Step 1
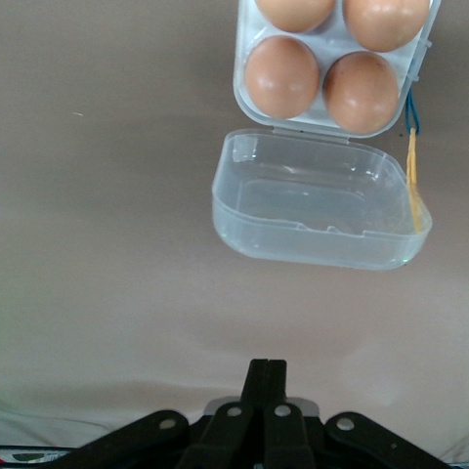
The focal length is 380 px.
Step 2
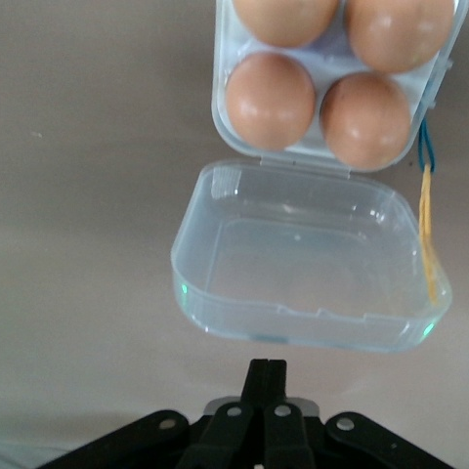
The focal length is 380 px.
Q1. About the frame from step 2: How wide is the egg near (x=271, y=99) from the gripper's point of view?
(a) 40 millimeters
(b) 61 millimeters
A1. (a) 40 millimeters

